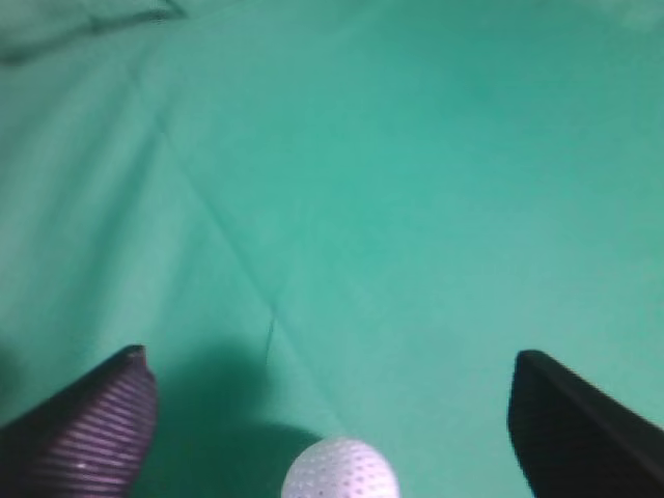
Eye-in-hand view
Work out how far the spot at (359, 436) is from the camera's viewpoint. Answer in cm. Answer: About 20.9 centimeters.
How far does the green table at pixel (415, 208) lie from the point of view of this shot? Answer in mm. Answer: Roughly 269 millimeters from the viewpoint.
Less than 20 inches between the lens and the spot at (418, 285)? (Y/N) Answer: Y.
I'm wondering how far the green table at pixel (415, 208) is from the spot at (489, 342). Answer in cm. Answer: I'd say 7.9 centimeters.
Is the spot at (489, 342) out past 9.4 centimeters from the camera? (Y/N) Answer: Y.
